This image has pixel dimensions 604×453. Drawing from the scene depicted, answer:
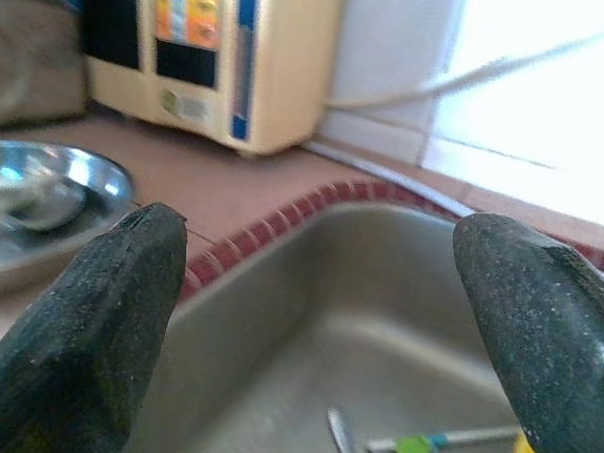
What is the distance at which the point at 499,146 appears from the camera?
1.334 ft

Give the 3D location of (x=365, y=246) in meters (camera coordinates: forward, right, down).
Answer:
(0.383, 0.056, 0.018)

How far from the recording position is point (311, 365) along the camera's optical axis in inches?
14.74

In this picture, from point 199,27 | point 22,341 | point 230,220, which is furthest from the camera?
point 199,27

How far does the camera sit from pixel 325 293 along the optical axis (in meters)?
0.393

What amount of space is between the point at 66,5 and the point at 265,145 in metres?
0.225

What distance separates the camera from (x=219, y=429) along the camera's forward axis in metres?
0.308

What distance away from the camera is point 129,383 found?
0.068 m

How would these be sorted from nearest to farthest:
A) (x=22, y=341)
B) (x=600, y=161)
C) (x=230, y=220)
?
(x=22, y=341)
(x=230, y=220)
(x=600, y=161)

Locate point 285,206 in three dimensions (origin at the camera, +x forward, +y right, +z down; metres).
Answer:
(0.326, -0.014, -0.016)

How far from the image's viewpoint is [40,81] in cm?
37.2

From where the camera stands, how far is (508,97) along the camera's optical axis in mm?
388

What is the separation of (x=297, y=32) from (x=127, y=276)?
1.040ft

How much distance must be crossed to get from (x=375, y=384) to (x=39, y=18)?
0.434 meters

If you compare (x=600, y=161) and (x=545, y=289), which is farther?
(x=600, y=161)

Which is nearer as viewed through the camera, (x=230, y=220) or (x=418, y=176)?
(x=230, y=220)

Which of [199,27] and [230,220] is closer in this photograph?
[230,220]

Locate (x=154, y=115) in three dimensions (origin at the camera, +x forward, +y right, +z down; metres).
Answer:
(0.385, -0.138, -0.104)

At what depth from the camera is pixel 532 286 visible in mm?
72

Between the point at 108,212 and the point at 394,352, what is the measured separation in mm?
284

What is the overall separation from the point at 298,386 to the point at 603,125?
0.343 metres

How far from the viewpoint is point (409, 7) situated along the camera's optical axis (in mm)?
404

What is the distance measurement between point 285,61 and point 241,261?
173 millimetres
